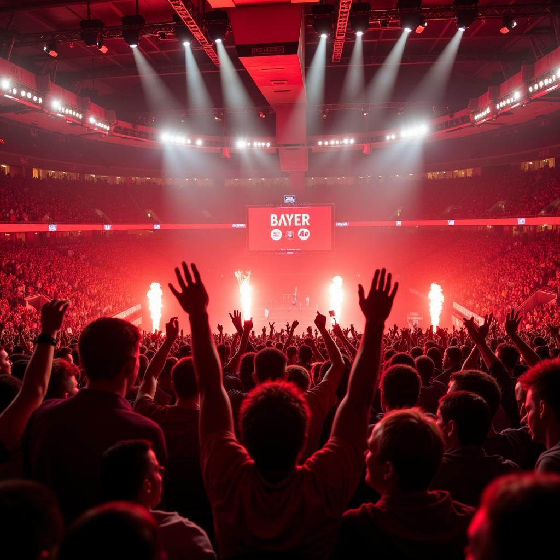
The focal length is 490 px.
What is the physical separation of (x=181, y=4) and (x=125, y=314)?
2172cm

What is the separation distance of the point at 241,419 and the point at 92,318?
2704 centimetres

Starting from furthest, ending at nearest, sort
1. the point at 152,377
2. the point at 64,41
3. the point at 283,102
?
the point at 283,102 > the point at 64,41 > the point at 152,377

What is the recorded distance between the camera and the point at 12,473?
282 cm

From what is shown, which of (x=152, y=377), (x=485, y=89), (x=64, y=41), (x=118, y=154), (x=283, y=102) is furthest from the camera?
(x=118, y=154)

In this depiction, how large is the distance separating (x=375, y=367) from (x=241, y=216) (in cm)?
4245

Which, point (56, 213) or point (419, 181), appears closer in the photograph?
point (56, 213)

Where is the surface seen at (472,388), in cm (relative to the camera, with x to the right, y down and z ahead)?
(149, 84, 377)

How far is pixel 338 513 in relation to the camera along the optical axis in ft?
6.60

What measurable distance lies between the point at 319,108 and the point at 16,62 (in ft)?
59.7

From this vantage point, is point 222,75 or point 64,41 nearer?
point 64,41

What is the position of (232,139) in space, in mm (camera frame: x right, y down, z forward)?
(-3677, -10947, 37969)

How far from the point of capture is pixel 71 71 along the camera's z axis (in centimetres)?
2717

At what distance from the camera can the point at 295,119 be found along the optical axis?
27531mm

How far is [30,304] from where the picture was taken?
82.0ft

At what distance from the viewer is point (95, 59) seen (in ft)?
84.3

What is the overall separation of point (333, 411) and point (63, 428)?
2772 millimetres

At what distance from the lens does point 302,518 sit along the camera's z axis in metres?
1.93

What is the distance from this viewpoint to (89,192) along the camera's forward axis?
39312 millimetres

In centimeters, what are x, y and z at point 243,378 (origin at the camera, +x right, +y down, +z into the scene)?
(-42, 111, 550)

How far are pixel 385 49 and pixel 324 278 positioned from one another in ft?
70.4

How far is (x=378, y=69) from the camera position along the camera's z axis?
30.6 meters

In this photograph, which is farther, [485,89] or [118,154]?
[118,154]
